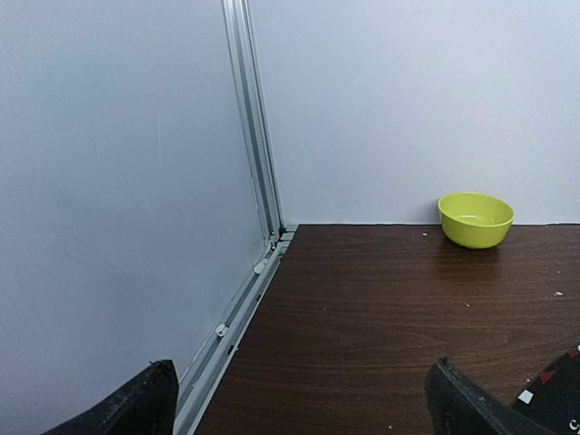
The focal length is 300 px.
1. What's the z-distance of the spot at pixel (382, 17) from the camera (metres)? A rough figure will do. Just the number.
0.35
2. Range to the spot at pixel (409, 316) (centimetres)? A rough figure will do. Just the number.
29
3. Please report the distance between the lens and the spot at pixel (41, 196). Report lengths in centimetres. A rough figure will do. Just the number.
15
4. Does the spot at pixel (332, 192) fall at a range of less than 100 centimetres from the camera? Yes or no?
yes
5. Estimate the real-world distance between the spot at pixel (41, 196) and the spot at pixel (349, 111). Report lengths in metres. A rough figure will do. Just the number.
0.40
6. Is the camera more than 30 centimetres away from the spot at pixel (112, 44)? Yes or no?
no
